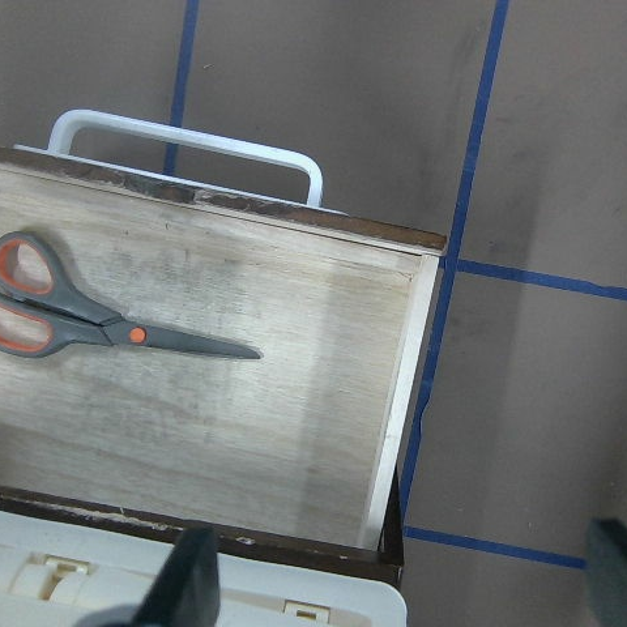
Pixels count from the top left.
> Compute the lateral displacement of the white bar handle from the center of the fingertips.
Left by 7.2 in.
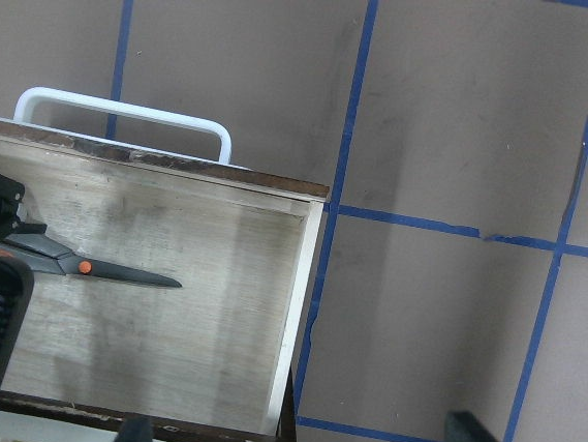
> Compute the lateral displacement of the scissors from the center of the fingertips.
Left by 7.4 in.
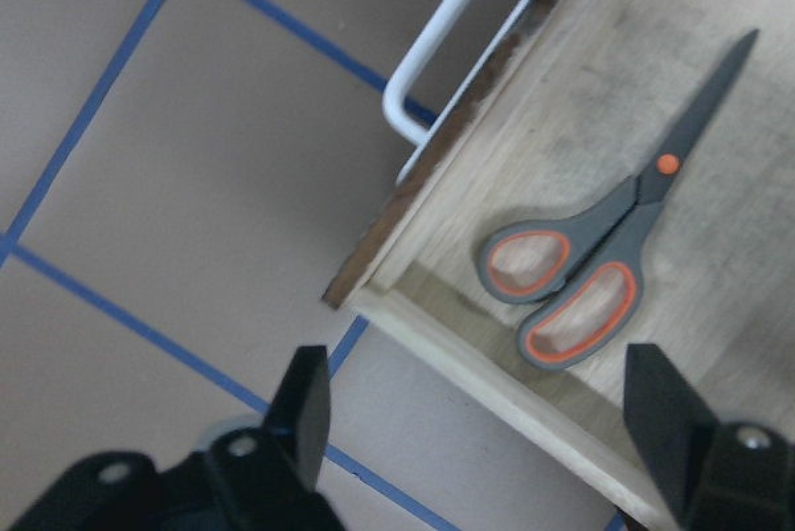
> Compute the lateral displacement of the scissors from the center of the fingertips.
Right by 2.2 in.
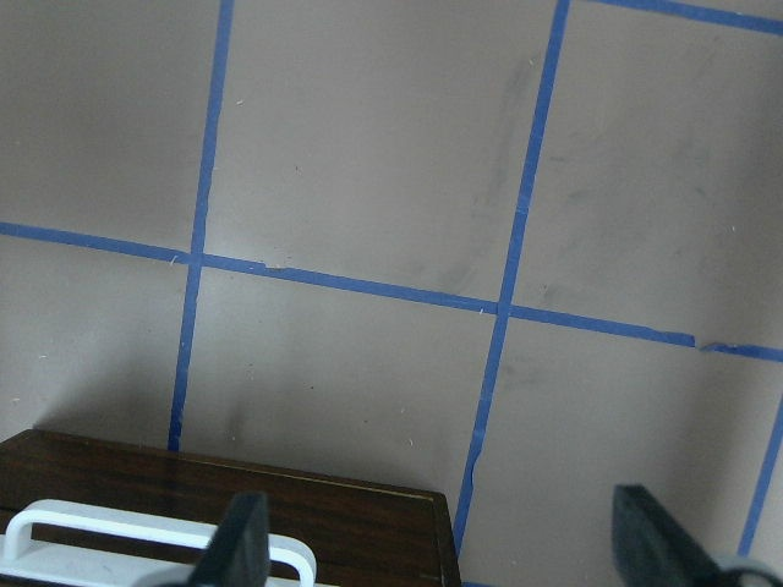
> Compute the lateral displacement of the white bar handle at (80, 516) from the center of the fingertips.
Left by 7.0 in.
